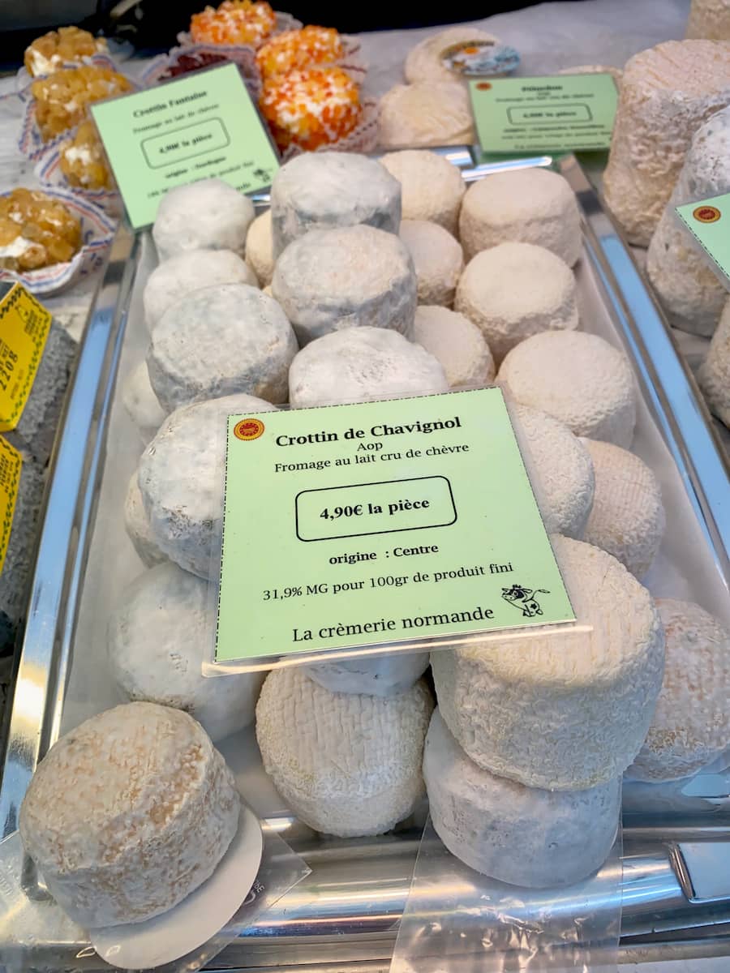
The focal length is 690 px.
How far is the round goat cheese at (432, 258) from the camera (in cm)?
31.6
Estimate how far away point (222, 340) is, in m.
0.22
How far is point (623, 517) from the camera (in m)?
0.23
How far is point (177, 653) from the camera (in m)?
0.20
